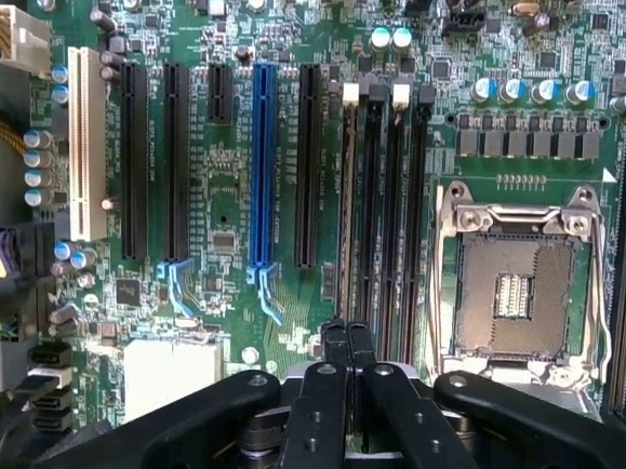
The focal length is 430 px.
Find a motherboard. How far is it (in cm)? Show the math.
Location: (382, 144)
Edge pixels: (29, 193), (618, 182)
Size in pixels = √((618 − 29)² + (193 − 182)²) = 589 px
Real size ≈ 26.8 cm
Distance from the camera = focal length × real size ÷ size in pixels = 430 × 26.8 ÷ 589 = 19.6 cm
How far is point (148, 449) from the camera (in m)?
0.076
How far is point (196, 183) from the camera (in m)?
0.201
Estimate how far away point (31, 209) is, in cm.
20.4
